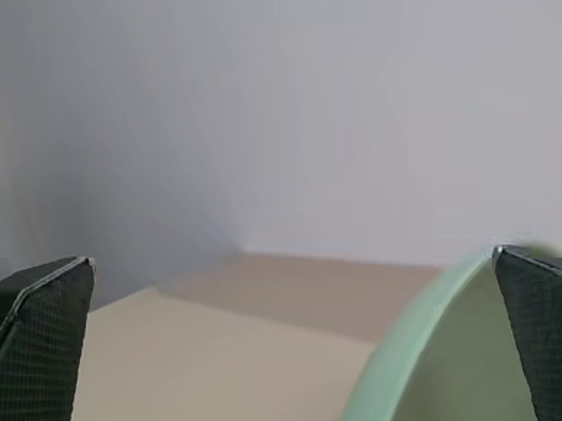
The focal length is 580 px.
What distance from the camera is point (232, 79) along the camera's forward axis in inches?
33.63

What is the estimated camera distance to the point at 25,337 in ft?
0.225

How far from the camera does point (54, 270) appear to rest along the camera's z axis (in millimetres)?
83

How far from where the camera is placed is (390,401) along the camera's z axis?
0.316 ft

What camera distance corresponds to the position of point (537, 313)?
88 millimetres

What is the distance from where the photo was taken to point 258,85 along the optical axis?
0.829 meters

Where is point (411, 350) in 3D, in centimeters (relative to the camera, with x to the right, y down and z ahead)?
(2.3, 2.5, 10.3)

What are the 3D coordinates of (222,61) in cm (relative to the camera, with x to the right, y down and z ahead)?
(-8.8, -21.9, 85.7)

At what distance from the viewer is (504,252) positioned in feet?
0.330

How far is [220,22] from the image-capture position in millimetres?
838

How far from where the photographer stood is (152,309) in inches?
30.87
